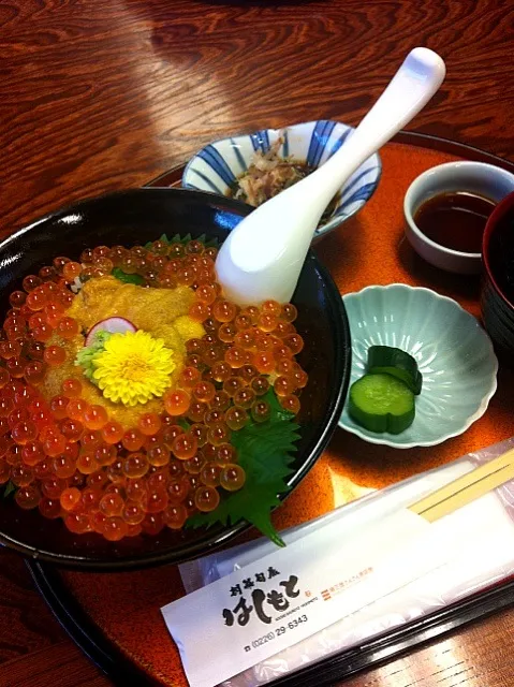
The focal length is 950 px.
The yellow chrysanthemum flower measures 4 centimetres across.
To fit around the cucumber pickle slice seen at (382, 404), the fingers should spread 3 centimetres.
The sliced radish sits 43 centimetres from the camera.
